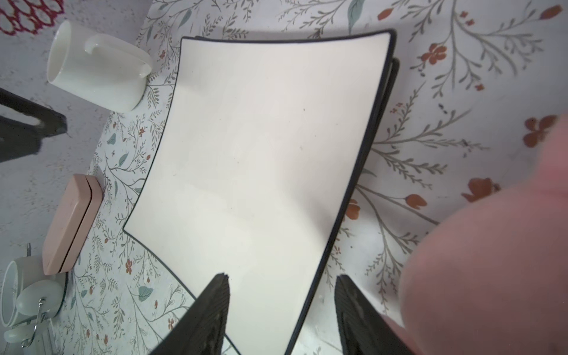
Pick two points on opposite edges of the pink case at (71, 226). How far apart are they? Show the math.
Real size ≈ 6.5 cm
Edges: (53, 218), (87, 233)
Apparent size = sqrt((87 - 53)^2 + (233 - 218)^2) = 37 px
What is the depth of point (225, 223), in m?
0.171
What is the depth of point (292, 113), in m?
0.148
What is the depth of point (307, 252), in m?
0.132
